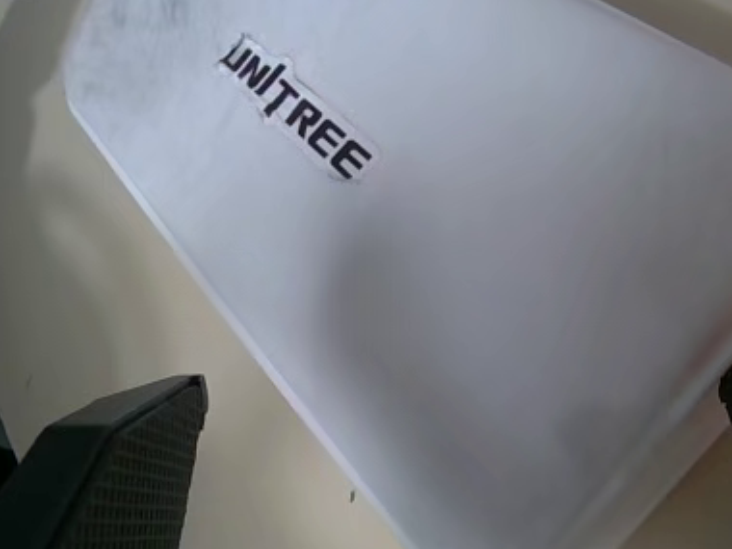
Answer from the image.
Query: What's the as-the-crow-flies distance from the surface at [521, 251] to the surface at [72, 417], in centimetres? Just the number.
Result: 6.3
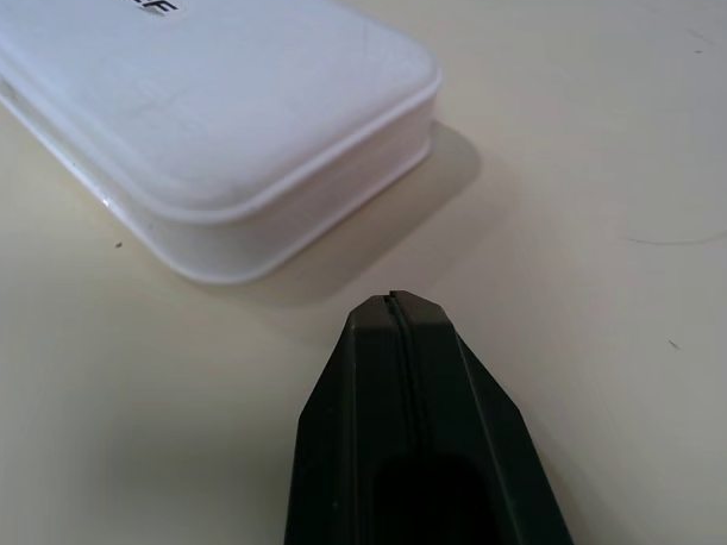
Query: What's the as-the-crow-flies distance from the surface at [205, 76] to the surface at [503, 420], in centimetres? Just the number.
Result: 9.3
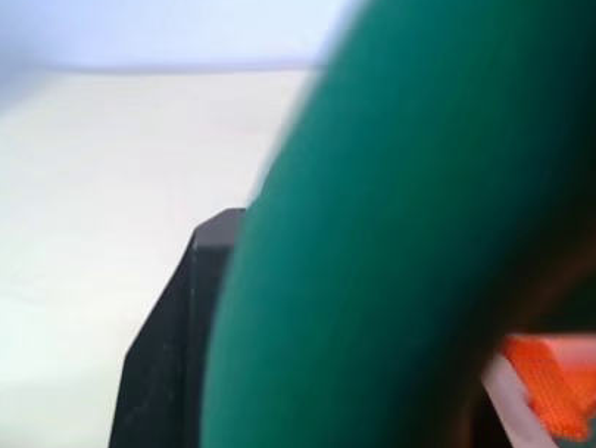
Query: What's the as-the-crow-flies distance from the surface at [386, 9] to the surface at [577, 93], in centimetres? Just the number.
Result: 1.9
